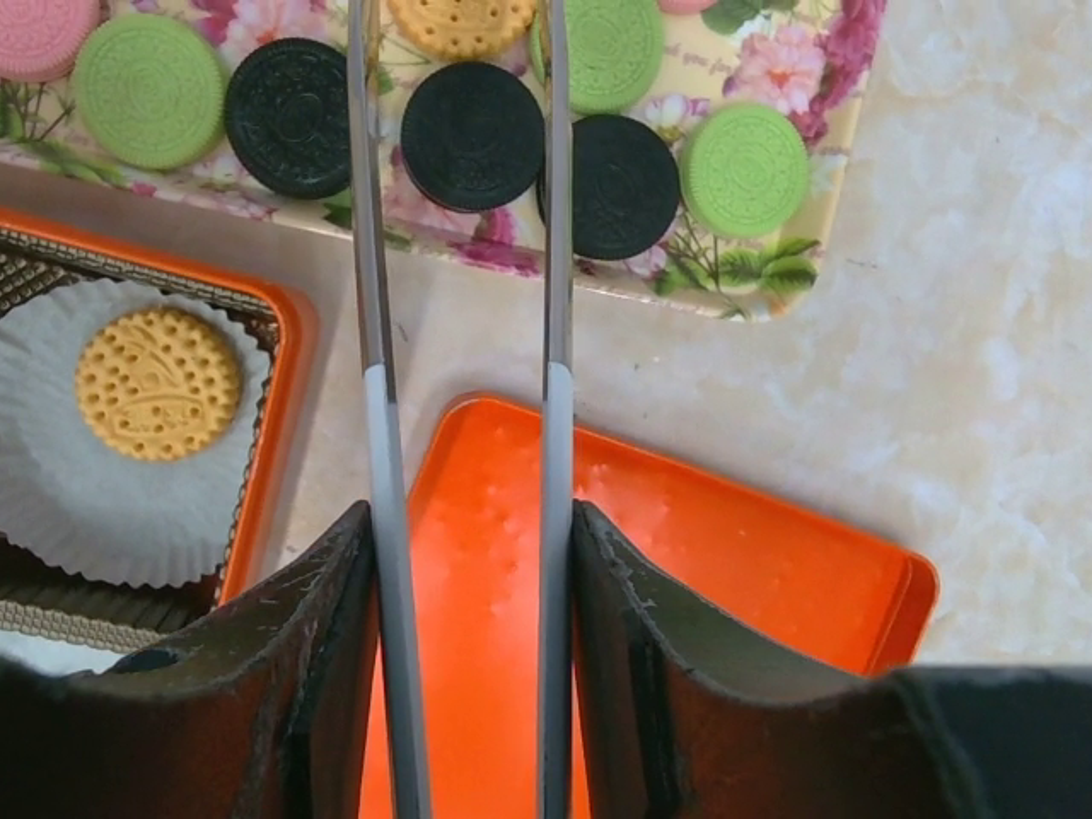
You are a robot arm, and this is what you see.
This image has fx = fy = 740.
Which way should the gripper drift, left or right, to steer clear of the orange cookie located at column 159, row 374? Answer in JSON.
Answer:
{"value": "right"}
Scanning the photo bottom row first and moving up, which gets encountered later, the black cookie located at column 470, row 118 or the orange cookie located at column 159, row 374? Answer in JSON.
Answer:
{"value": "the black cookie"}
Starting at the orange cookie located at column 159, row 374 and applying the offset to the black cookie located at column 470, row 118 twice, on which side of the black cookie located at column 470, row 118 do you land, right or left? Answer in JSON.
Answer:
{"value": "right"}
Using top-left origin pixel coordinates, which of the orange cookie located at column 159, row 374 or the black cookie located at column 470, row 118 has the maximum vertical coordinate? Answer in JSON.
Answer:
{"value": "the orange cookie"}
